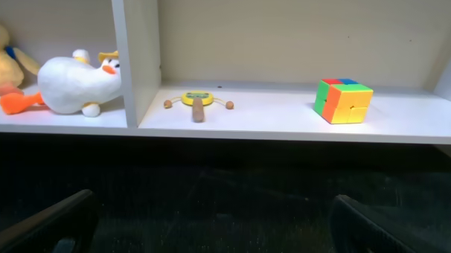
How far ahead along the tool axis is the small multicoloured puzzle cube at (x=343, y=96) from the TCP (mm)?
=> about 227 mm
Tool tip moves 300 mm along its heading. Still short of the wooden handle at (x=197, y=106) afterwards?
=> no
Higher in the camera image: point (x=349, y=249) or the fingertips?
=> the fingertips
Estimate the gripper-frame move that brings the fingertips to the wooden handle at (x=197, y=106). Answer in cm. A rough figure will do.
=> left: 3 cm; down: 8 cm; forward: 25 cm
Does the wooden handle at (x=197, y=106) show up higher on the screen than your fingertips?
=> yes
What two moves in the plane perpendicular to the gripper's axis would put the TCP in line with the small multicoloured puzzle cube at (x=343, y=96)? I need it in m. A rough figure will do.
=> right: 0.17 m; down: 0.05 m
